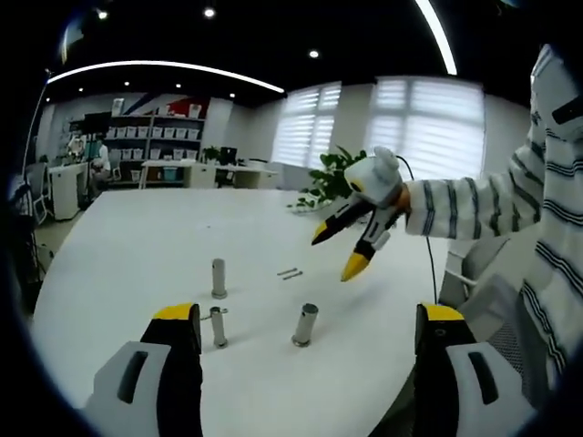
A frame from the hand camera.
Say whether point (407, 128) sits closer to the lens than point (189, 150) does. (yes/no)
Answer:
yes
camera to point (371, 118) distance pls
I need it in cm. No need to be exact. Don't use digits.
Answer:
two hundred fifty-two centimetres
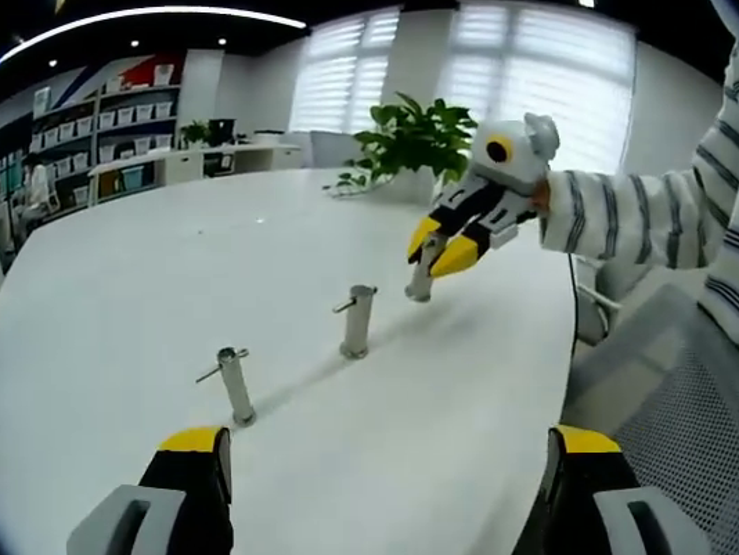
Say whether point (577, 397) sits closer to the lens than point (576, 152) does. (yes/no)
Answer:
yes
camera to point (396, 125) distance pls
I need it in cm. No need to be exact. Don't use digits.
Answer:
eighty-nine centimetres
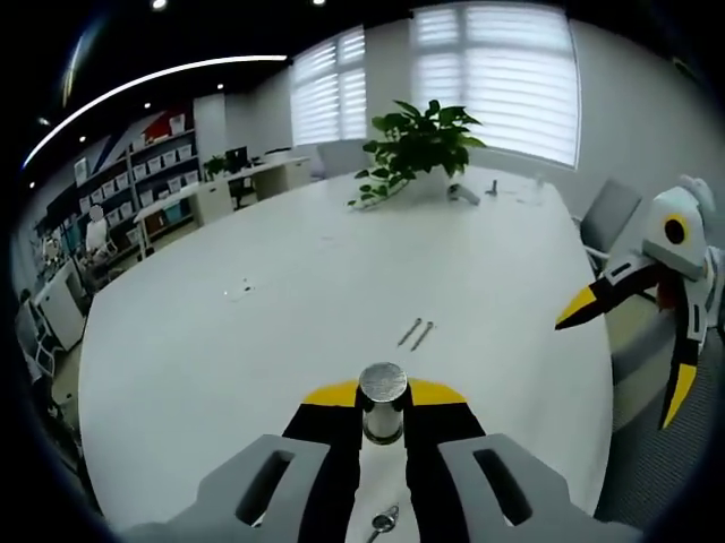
Say whether point (444, 438) sits closer to the lens than point (431, 167) does. (yes/no)
Answer:
yes
camera to point (310, 180) distance pls
I need it in cm. No need to be exact. Don't use digits.
Answer:
three hundred twelve centimetres
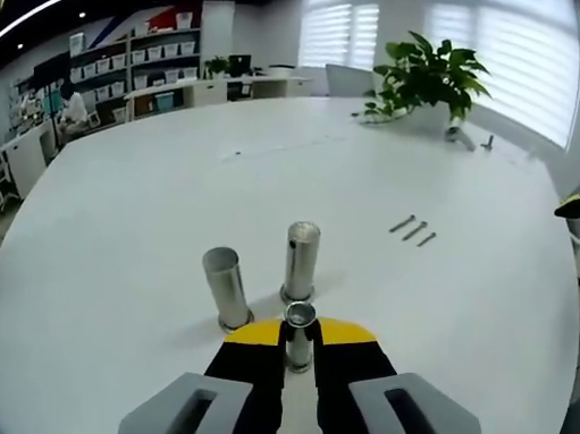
Say whether point (282, 52) sits closer to the lens than point (168, 167) does. (yes/no)
Answer:
no
camera to point (368, 14) distance pls
I need it in cm. No need to be exact. Don't use digits.
Answer:
two hundred twenty-one centimetres
